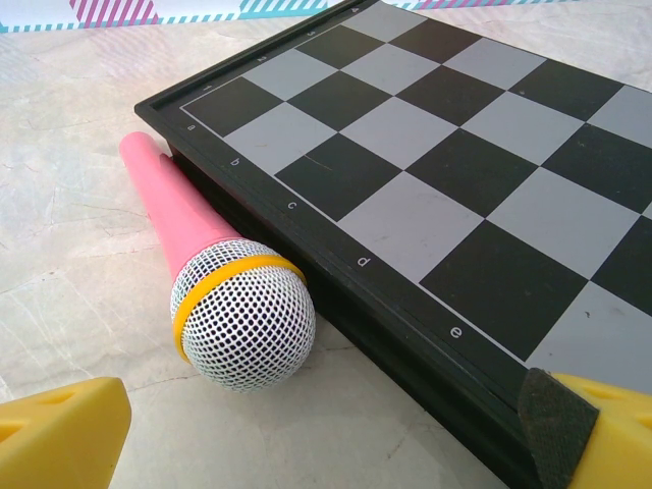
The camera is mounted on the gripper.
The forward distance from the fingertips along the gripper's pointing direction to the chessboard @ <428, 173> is 97 mm.
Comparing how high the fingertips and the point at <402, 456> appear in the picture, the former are higher.
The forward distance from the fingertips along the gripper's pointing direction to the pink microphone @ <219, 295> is 41 mm.
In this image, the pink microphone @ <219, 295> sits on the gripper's left.
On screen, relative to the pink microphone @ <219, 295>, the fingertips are lower.
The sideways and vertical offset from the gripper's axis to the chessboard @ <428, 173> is 43 mm right and 25 mm up.
